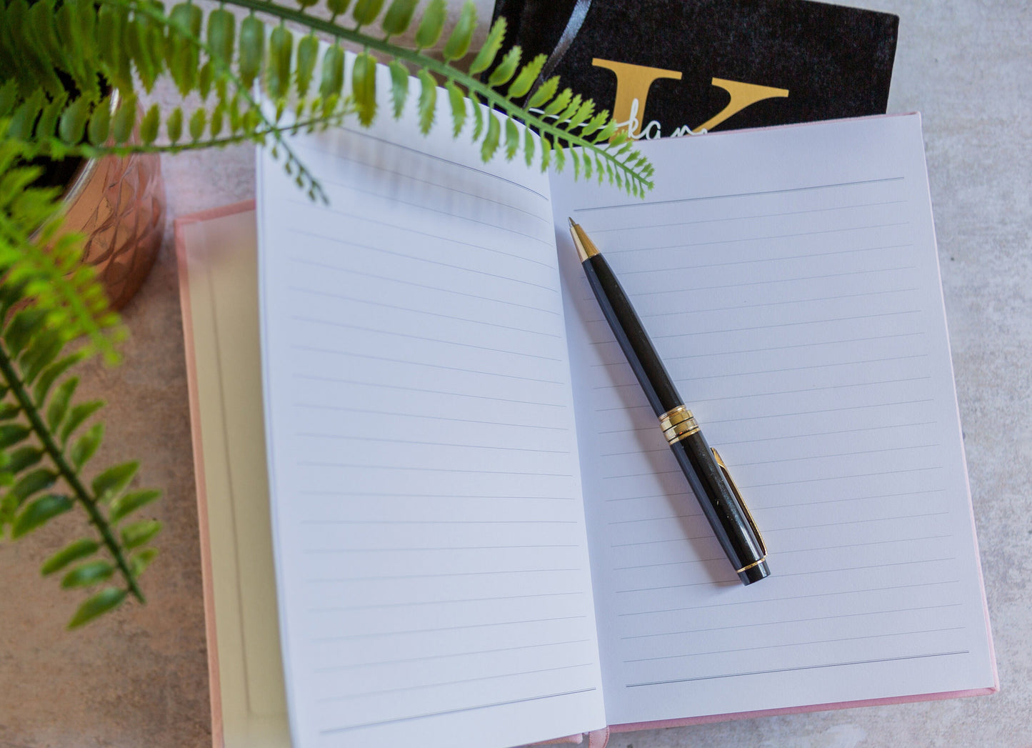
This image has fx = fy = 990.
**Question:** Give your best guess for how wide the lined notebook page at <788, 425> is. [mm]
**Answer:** 138mm

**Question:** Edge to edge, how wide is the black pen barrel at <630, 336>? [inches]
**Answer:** 0.4in

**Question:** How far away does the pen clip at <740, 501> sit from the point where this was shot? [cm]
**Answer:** 35.7cm

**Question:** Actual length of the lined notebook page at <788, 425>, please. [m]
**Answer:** 0.210m

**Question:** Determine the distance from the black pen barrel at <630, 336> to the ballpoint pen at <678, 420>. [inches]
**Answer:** 1.3in

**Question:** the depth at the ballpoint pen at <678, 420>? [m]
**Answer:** 0.352m

